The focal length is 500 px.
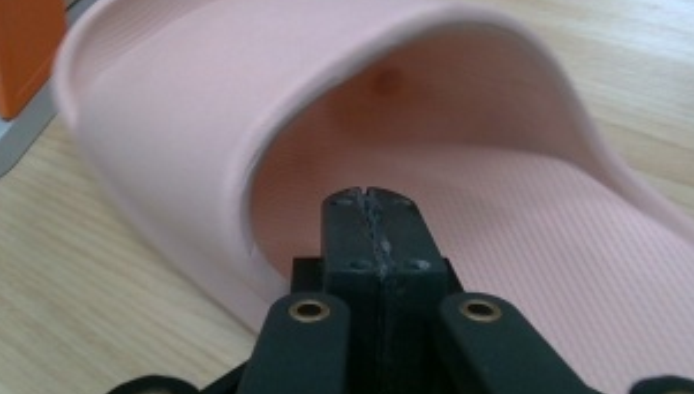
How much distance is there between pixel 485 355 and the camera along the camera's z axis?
65mm

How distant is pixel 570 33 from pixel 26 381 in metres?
0.222

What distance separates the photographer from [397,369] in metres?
0.081

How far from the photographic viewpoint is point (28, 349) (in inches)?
6.16

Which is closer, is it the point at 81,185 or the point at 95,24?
the point at 95,24

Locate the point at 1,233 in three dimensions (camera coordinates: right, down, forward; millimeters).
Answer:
(-128, 14, 178)

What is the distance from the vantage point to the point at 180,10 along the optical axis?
0.567 ft

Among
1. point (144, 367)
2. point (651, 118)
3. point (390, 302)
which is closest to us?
point (390, 302)

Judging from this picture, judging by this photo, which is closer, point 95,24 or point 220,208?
point 220,208

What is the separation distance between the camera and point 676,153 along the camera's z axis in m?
0.163

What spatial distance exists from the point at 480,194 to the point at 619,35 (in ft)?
0.280

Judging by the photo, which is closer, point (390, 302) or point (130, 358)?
point (390, 302)

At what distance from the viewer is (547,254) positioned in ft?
0.464

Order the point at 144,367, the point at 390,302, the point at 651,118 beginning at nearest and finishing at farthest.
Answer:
the point at 390,302 → the point at 144,367 → the point at 651,118

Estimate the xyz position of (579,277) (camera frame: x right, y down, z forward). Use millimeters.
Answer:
(61, 21, 134)

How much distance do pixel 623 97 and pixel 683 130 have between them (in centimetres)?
2.1

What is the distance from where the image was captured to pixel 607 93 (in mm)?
176

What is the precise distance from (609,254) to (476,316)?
0.081 metres

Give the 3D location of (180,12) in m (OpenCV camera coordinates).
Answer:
(-0.058, -0.064, 0.173)

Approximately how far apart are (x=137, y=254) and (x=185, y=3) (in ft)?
0.291

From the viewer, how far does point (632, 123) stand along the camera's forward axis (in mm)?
170

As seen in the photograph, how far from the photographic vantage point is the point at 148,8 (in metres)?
0.169

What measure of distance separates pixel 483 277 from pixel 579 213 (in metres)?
0.034
